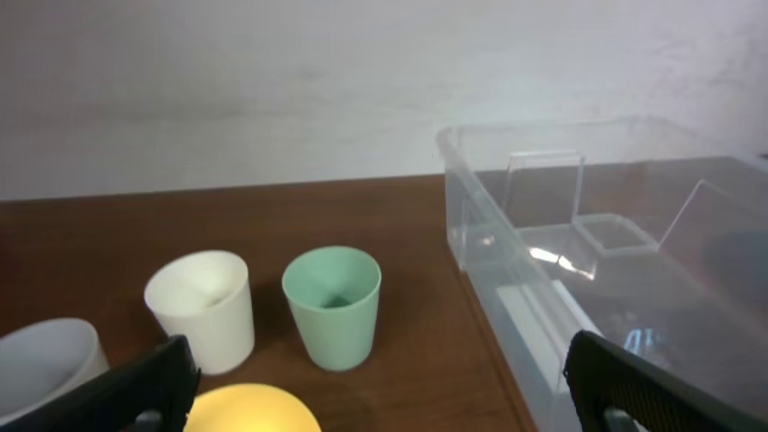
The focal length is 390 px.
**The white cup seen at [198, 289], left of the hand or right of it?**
left

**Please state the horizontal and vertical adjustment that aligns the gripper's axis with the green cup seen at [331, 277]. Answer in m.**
left 0.048 m, down 0.132 m

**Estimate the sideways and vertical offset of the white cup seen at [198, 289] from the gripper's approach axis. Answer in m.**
left 0.168 m, down 0.140 m

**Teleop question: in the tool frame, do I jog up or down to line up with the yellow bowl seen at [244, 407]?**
down

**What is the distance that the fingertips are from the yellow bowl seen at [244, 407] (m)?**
~0.223 m

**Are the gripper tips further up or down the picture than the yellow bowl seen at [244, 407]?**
up

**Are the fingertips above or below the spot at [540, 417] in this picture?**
above

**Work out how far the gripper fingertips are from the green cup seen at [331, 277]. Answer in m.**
~0.263 m

